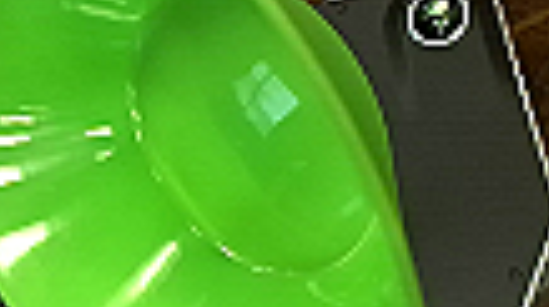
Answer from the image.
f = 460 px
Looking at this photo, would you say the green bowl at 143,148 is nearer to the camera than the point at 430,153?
yes
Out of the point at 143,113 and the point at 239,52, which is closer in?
Pretty sure it's the point at 239,52.
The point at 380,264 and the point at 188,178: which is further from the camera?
I'd go with the point at 188,178.
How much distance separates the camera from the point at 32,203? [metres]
0.191 m from the camera.
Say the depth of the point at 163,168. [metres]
Around 0.202 m.
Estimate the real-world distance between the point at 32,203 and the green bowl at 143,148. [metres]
Close to 0.048 m.
